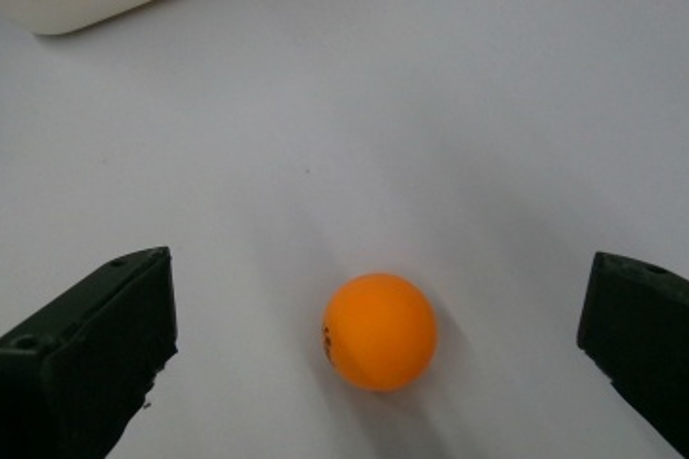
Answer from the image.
A grasp on the small orange ball requires a jaw opening of about 37 mm.
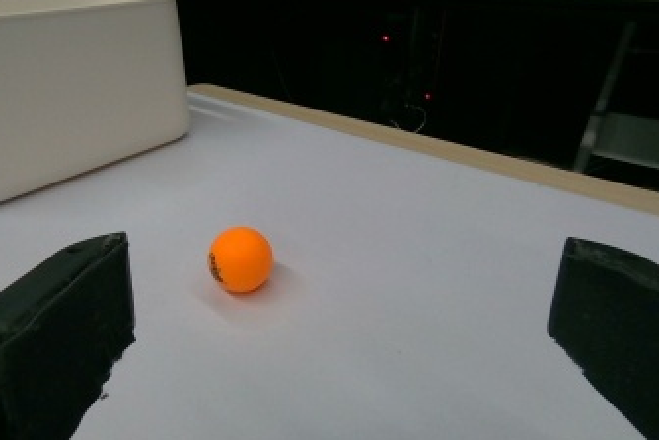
A grasp on the orange ball requires a jaw opening of about 38 mm.
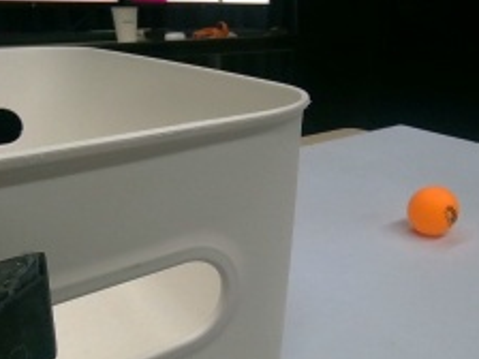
A grasp on the ball requires a jaw opening of about 40 mm.
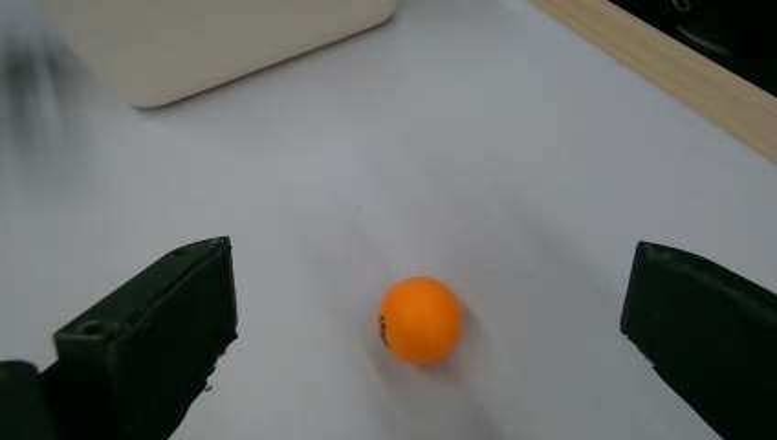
A grasp on the small smooth plastic ball requires a jaw opening of about 38 mm.
